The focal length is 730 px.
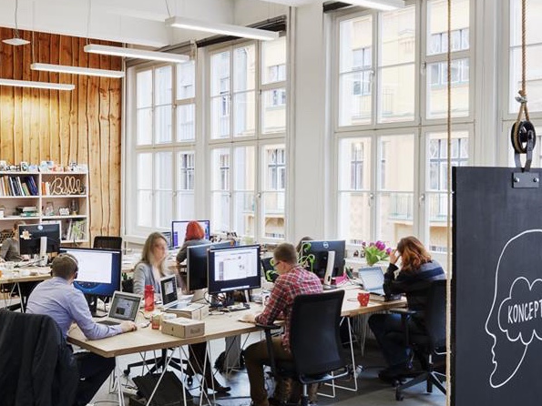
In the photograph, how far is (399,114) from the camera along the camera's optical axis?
26.7 feet

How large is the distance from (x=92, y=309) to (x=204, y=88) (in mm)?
5439

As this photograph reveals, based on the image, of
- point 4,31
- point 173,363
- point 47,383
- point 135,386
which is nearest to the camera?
point 47,383

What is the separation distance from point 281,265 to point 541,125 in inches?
115

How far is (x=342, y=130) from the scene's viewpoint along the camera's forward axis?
869 cm

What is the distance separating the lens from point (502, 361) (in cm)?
220

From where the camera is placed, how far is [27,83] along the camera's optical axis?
34.9 ft

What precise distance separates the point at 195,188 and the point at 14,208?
9.99ft

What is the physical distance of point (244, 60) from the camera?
10678mm

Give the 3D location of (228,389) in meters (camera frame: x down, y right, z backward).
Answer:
(1.60, -0.36, -6.26)

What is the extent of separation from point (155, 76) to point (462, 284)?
11.1 meters

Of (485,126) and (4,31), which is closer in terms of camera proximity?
(485,126)

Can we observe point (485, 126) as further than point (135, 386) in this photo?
Yes

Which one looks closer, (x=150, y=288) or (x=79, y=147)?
(x=150, y=288)

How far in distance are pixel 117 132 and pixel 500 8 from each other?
26.3ft

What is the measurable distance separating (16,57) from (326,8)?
573 centimetres

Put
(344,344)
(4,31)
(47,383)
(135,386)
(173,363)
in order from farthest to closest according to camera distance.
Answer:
(4,31) → (344,344) → (173,363) → (135,386) → (47,383)

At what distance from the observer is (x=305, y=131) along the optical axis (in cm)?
909

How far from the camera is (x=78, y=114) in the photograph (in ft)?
42.0

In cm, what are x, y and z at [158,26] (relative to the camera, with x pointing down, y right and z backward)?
(-288, -184, -1219)

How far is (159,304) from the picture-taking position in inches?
245

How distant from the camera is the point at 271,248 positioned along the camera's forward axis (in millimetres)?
9216

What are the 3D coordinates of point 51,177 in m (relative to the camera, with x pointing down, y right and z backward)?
(-0.43, -3.67, -12.44)
